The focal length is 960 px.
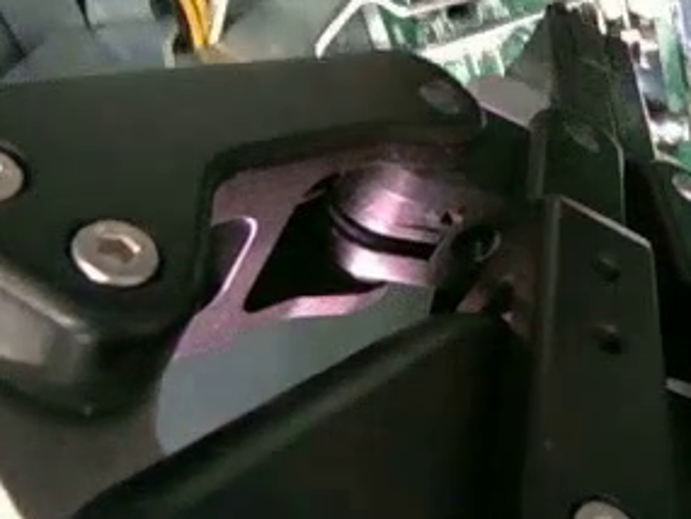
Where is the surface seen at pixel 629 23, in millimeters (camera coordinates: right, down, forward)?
(61, -50, 197)

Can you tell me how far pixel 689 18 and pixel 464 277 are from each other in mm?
112

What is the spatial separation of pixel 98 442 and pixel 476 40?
0.520ft

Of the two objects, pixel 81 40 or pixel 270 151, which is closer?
pixel 270 151

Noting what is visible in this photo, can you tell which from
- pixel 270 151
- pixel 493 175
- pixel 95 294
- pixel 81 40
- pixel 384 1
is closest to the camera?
pixel 95 294

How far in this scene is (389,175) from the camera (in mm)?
111

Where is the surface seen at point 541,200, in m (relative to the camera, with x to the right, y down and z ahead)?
(0.021, -0.006, 0.101)

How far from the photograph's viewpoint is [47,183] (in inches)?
3.14

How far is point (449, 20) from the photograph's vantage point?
0.213 metres

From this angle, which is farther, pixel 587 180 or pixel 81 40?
pixel 81 40

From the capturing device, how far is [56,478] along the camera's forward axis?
7.3 centimetres

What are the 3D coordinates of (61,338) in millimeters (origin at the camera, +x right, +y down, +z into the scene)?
(-19, 5, 72)

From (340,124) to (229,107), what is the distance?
0.47 inches

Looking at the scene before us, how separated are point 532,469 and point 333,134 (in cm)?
4.4

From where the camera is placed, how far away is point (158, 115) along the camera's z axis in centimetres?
9.2

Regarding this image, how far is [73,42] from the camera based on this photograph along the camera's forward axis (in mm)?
252

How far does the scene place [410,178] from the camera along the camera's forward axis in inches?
4.39

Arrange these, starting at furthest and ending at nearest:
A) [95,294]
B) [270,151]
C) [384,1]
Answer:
1. [384,1]
2. [270,151]
3. [95,294]

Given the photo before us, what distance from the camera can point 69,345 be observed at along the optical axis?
7.2 centimetres

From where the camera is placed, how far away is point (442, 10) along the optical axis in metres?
0.210

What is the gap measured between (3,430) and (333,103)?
0.047 meters

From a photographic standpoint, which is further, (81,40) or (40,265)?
(81,40)
